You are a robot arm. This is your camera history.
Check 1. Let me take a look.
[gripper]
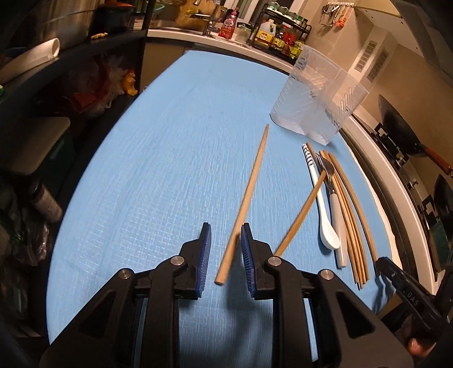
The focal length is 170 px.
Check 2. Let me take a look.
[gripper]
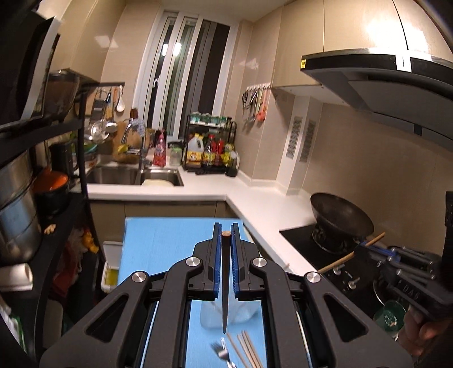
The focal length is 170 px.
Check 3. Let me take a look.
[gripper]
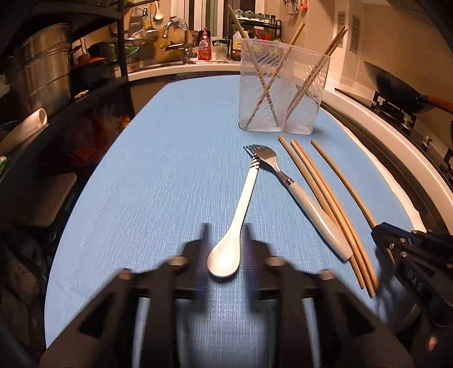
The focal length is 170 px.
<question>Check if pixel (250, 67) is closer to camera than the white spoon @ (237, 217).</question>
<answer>nope</answer>
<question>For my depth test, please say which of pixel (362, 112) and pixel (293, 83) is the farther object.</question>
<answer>pixel (362, 112)</answer>
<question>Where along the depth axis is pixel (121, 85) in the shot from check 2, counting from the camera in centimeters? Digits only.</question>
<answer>99.0</answer>
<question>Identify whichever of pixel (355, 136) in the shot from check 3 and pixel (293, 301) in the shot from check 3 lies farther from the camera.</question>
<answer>pixel (355, 136) in the shot from check 3</answer>
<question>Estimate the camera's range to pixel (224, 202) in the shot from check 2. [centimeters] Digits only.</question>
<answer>104.0</answer>
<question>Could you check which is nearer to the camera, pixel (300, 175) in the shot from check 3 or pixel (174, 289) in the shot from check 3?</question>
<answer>pixel (174, 289) in the shot from check 3</answer>
